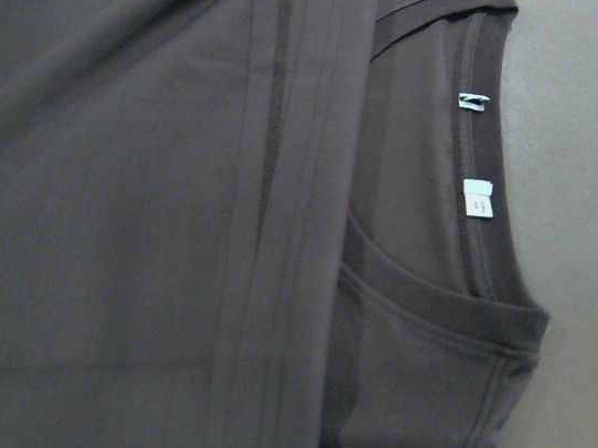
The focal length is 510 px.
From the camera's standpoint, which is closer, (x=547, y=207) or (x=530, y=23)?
(x=547, y=207)

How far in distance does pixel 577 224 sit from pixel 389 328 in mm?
101

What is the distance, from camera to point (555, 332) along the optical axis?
0.21 m

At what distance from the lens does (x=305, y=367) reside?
0.21 m

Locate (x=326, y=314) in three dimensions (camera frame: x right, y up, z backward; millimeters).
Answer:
(12, -40, -222)

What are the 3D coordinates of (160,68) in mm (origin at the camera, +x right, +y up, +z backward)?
(-76, 86, -279)

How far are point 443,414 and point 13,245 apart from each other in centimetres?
21.0

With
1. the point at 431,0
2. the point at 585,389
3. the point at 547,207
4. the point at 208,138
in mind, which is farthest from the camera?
the point at 431,0

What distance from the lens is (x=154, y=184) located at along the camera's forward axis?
253 millimetres

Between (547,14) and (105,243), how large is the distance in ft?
0.87

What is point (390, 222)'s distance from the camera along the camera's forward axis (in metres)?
0.23

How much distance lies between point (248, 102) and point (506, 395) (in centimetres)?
18.5

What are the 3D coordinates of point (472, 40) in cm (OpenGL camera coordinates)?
(9.5, 10.0, -27.1)

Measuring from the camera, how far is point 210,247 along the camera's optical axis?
0.782 ft

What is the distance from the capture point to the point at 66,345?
0.742 ft

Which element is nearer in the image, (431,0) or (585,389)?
(585,389)

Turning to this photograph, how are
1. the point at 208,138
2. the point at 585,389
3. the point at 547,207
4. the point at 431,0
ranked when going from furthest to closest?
the point at 431,0 > the point at 208,138 > the point at 547,207 > the point at 585,389

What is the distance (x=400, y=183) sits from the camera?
24.2 cm

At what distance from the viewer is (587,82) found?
25.7cm

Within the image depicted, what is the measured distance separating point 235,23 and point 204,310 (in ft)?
0.54

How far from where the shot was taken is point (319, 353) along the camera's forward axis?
0.709 feet

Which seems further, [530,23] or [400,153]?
[530,23]

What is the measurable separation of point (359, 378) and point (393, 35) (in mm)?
183
